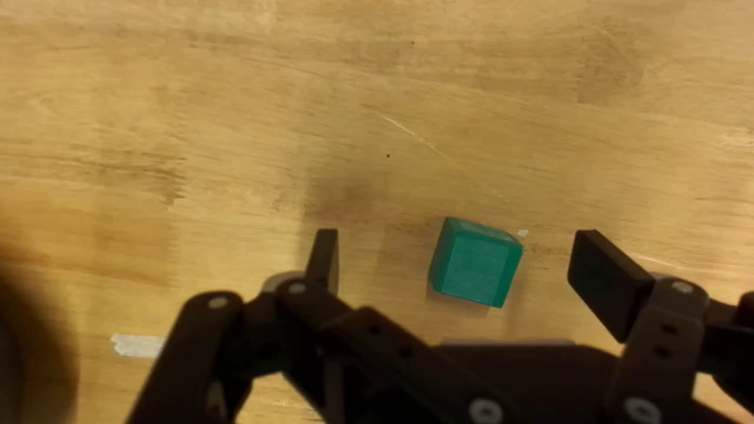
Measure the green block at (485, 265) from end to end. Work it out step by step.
True span: about 3.9 cm
Edges: (434, 251), (514, 274)
Span in pixels = sqrt((514 - 434)^2 + (274 - 251)^2) = 83 px
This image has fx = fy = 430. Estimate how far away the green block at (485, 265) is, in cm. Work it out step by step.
Depth = focal length * true span / span in pixels = 430 * 3.9 / 83 = 20.2 cm
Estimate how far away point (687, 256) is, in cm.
22.4
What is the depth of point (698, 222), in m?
0.22
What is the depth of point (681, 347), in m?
0.09
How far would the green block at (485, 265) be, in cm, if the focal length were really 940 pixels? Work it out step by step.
Depth = focal length * true span / span in pixels = 940 * 3.9 / 83 = 44.2 cm
